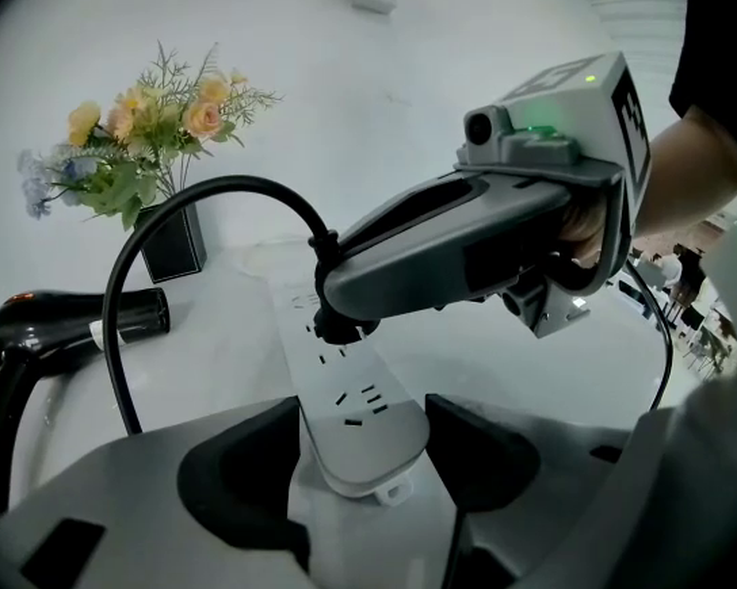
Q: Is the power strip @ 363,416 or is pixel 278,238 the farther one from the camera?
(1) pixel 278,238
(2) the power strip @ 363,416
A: 1
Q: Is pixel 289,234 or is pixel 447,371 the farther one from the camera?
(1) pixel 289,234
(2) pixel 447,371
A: 1
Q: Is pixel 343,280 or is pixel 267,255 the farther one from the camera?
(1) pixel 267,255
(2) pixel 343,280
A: 1
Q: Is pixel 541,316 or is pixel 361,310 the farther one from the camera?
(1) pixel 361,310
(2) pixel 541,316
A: 2
